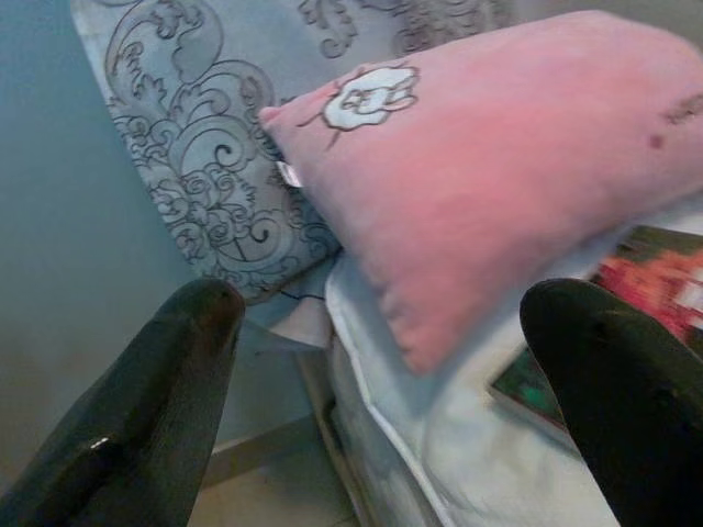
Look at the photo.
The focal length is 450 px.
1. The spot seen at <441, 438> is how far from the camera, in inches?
11.8 in.
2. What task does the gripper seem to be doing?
The gripper is open and facing the pink pillow, so it may be about to pick it up or move it, though the photo doesn't make this certain.
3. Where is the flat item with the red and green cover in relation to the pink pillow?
It is next to the pink pillow, on the white bedding.
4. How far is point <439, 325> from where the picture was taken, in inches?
13.0 in.
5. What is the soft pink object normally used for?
It is a pillow, normally used to rest the head on or for comfort.
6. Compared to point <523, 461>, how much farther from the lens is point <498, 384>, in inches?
1.5 in.
